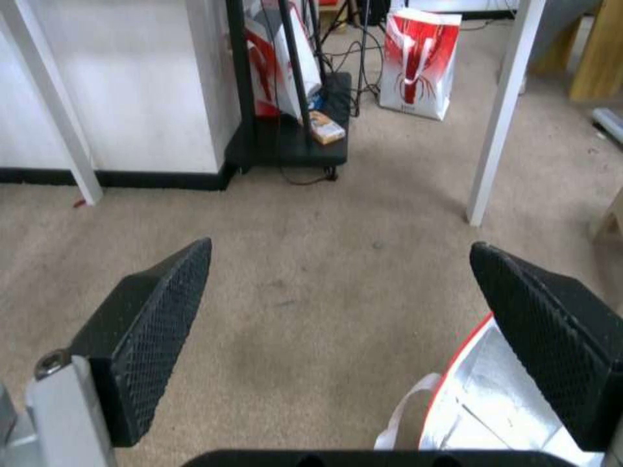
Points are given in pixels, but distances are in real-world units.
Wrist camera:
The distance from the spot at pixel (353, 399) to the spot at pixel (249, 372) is 209 millimetres.
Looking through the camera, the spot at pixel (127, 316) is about 76 millimetres away.
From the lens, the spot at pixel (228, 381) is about 618 millimetres away.
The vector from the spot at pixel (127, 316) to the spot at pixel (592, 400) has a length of 109 millimetres.
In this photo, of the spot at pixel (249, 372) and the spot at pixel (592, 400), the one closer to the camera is the spot at pixel (592, 400).
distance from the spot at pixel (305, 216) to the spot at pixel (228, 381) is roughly 440 millimetres
